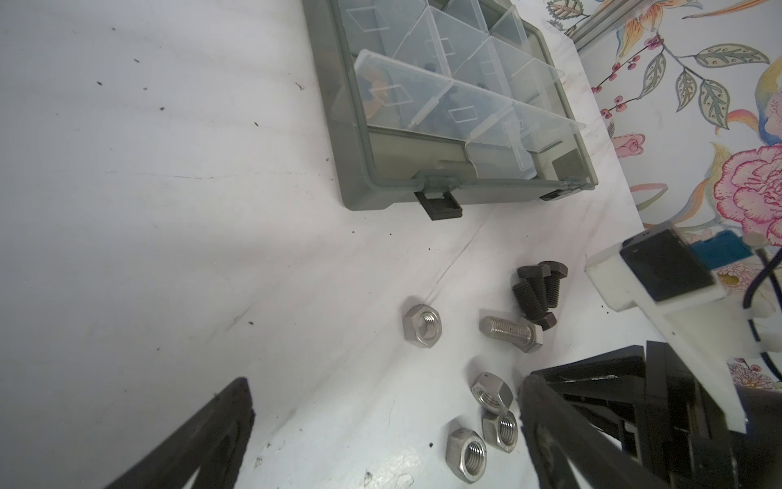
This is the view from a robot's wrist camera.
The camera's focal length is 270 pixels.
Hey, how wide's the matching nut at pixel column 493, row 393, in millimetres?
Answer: 30 millimetres.
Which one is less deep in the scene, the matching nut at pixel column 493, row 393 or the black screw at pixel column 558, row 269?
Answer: The matching nut.
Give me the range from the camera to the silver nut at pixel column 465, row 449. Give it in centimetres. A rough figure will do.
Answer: 18 centimetres.
